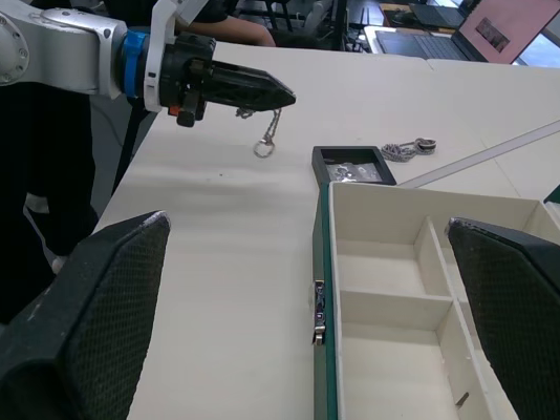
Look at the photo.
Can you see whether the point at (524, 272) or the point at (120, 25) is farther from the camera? point at (120, 25)
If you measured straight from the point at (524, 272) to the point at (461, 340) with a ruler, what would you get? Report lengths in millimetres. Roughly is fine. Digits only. 190
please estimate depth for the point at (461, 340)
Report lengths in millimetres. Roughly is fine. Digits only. 241
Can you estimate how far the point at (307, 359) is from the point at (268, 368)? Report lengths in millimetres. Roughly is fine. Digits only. 25
